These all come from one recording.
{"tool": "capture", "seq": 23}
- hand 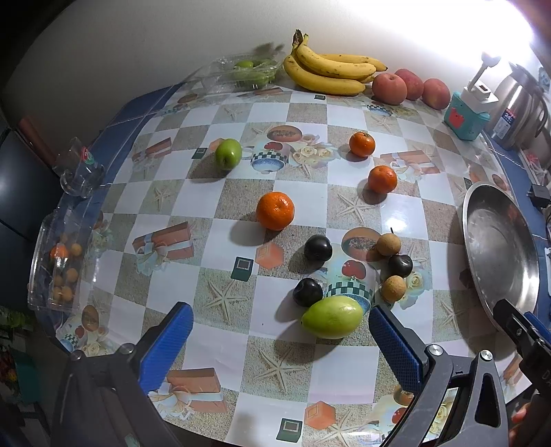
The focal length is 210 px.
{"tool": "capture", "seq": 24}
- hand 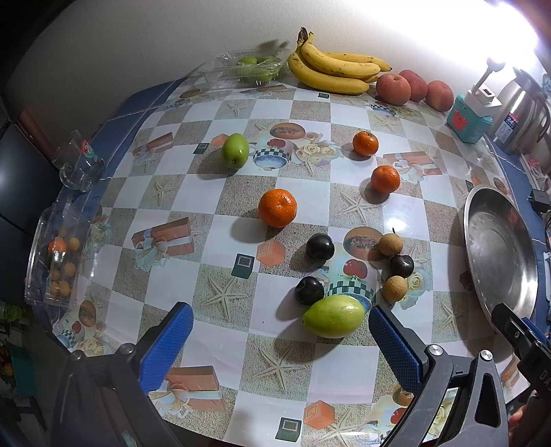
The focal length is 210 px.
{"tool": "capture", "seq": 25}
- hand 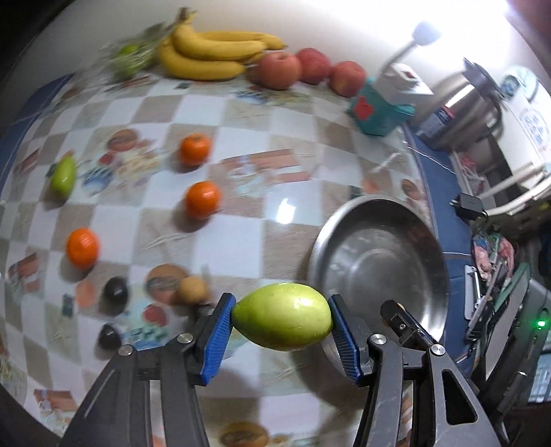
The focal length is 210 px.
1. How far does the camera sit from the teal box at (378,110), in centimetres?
25.7
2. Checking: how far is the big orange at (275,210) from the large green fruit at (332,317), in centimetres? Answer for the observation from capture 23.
11.4
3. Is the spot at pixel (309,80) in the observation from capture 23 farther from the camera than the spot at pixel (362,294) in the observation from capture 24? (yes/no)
yes
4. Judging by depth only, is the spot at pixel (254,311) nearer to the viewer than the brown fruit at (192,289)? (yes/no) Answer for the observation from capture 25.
yes
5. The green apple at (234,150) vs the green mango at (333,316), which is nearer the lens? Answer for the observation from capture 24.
green mango
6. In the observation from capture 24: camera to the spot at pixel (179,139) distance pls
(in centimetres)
30.4
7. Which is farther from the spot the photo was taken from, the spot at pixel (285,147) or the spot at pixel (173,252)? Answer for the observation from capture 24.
spot at pixel (285,147)
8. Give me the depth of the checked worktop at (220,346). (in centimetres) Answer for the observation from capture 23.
19.0
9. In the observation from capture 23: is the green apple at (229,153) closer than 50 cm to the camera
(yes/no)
yes
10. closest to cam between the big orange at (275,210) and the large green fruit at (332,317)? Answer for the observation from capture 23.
large green fruit
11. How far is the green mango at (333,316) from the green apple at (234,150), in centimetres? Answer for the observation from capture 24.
21.7
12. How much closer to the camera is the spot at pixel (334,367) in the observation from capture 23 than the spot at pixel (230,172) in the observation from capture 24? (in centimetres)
9.3
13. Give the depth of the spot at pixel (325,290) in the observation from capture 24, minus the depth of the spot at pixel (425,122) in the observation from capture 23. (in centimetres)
-9.1
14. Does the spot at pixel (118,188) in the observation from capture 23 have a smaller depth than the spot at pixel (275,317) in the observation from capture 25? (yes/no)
no
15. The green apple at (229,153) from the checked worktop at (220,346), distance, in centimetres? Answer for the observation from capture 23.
22.5
